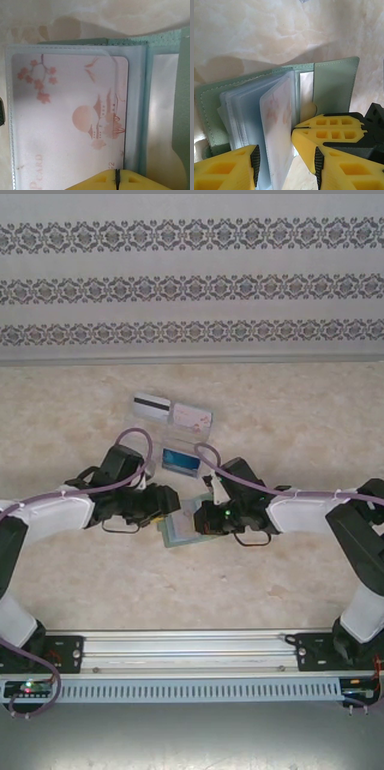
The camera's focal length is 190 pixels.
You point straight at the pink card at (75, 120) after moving 0.020 metres to the left and 0.028 metres up.
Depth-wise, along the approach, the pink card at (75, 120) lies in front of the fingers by 0.009 metres.
